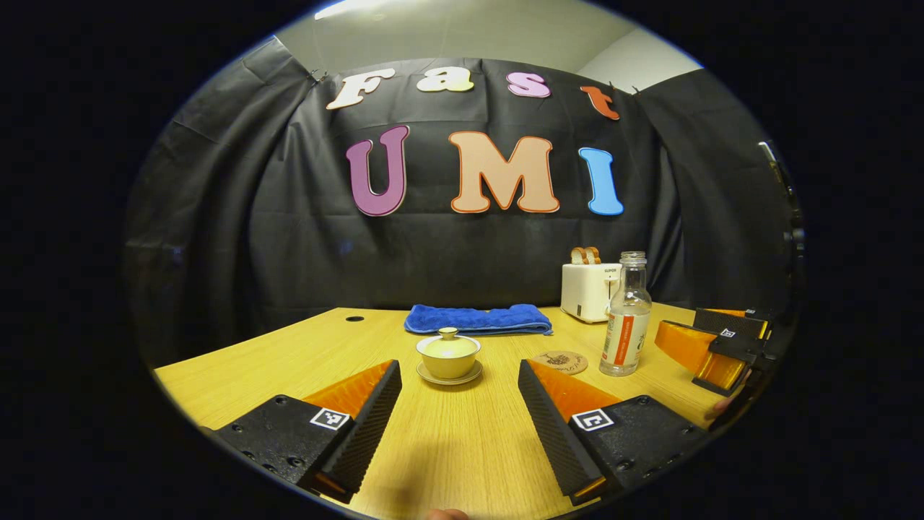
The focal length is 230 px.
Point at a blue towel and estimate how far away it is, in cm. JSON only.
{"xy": [517, 320], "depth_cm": 49.9}
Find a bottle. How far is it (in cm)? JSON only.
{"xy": [630, 304], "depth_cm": 23.7}
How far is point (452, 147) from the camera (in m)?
0.663
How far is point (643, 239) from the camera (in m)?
0.696
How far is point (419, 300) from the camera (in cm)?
75.1
